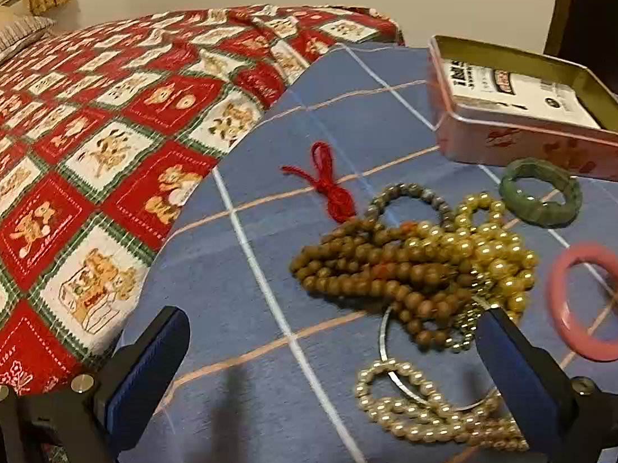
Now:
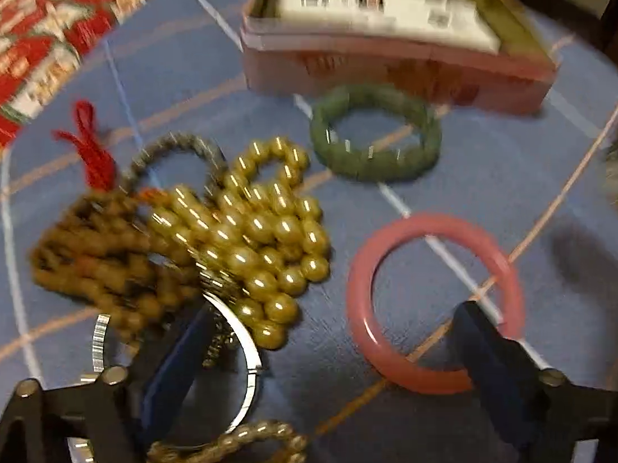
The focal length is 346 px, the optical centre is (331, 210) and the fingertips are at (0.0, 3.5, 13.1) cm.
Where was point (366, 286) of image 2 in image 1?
[558, 292]
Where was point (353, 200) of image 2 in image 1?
[535, 236]
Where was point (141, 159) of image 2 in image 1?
[382, 199]
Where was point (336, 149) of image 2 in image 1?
[523, 201]
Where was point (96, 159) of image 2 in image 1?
[338, 195]
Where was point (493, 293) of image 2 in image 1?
out of view
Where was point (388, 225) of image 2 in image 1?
[562, 253]
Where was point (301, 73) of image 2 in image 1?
[484, 144]
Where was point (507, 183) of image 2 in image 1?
out of view
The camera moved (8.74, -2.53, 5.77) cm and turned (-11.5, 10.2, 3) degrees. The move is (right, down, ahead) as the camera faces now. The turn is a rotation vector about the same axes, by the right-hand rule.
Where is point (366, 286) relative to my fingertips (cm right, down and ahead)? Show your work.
Match in image 1: (558, 292)
Lens distortion: too large to triangulate
Depth ~ 13.3 cm
Right of the camera = (x - centre x) * depth / focal length = (366 - 331) * 13.3 / 346 = 1.3 cm
Down from the camera = (y - centre y) * depth / focal length = (286 - 210) * 13.3 / 346 = 2.9 cm
Offset = (right, down, depth) - fingertips = (1.3, 2.9, 13.3) - (0.0, 3.5, 13.1) = (1.3, -0.6, 0.2) cm
Between the fingers? yes
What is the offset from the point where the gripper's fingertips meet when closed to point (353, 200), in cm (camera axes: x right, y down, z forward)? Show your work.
Match in image 1: (535, 236)
Lens distortion: too large to triangulate
Depth ~ 16.1 cm
Right of the camera = (x - centre x) * depth / focal length = (353 - 331) * 16.1 / 346 = 1.0 cm
Down from the camera = (y - centre y) * depth / focal length = (200 - 210) * 16.1 / 346 = -0.5 cm
Offset = (right, down, depth) - fingertips = (1.0, -0.5, 16.1) - (0.0, 3.5, 13.1) = (1.0, -4.0, 3.0) cm
Between the fingers? no
